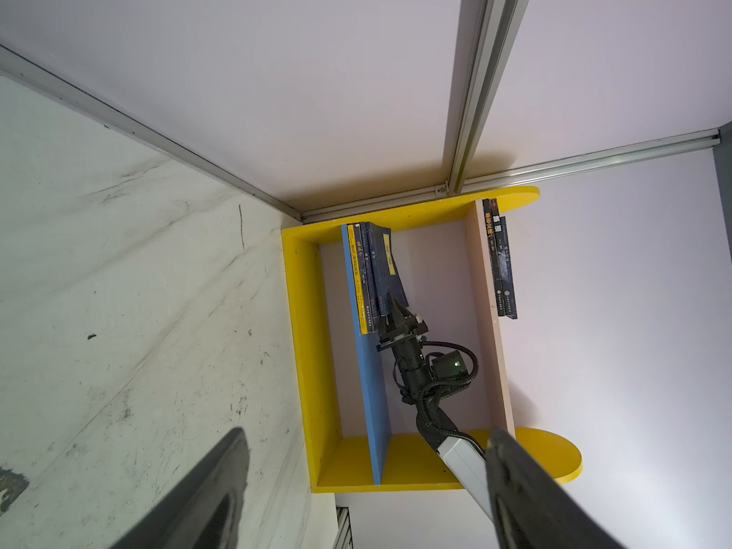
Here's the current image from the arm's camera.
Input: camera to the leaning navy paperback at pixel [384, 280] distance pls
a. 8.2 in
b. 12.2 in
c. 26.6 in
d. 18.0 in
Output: c. 26.6 in
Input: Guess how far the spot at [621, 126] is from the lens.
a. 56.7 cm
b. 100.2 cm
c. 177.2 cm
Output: a. 56.7 cm
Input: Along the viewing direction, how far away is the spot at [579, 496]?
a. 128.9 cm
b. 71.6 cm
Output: b. 71.6 cm
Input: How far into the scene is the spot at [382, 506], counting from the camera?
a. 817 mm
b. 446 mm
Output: a. 817 mm
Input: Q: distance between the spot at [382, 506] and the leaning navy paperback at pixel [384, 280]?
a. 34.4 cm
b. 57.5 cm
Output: b. 57.5 cm
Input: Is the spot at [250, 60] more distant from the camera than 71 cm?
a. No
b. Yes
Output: a. No
